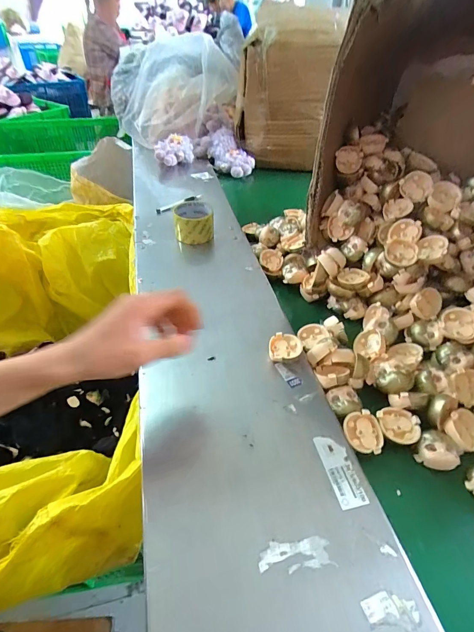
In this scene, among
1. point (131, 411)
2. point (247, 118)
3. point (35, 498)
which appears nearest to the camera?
point (35, 498)

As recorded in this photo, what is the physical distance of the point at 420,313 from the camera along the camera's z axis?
21.01 inches

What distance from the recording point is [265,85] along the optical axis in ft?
3.125

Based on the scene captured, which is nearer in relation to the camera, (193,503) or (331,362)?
(193,503)

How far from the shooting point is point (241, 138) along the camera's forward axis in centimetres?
109.0

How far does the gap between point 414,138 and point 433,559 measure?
2.355 ft

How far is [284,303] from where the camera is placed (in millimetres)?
727

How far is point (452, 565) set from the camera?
349mm

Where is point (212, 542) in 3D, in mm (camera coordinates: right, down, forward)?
(-23, 218, 333)

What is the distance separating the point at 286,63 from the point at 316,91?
4.12 inches

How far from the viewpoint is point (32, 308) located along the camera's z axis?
0.864 metres

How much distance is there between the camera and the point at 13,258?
81.5 cm

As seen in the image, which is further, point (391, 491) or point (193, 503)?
point (391, 491)

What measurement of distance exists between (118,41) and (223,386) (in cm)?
240.0

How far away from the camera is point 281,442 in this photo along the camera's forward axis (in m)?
0.404

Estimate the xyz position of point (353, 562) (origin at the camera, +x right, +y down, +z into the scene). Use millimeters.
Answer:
(108, 230, 323)

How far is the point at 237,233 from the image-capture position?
0.754 metres

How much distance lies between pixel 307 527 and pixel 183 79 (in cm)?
116.0

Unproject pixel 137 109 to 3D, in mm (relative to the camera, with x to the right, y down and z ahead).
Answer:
(-333, -689, 1110)

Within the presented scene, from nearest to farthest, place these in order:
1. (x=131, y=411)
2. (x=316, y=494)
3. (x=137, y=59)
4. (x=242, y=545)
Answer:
(x=242, y=545), (x=316, y=494), (x=131, y=411), (x=137, y=59)

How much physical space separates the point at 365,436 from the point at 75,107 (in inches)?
102.91
